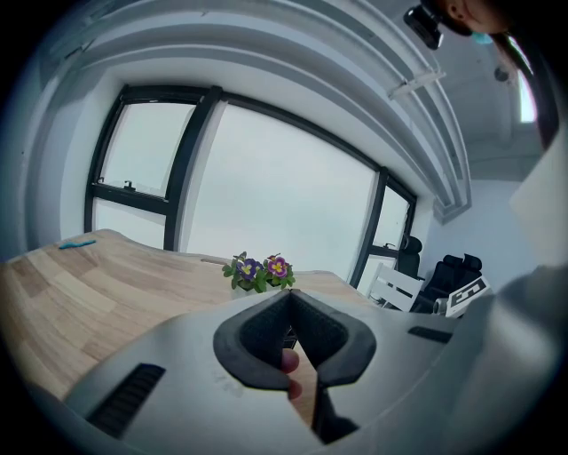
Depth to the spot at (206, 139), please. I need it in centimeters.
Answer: Around 74.3cm.
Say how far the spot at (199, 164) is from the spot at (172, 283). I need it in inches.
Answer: Around 30.6in.
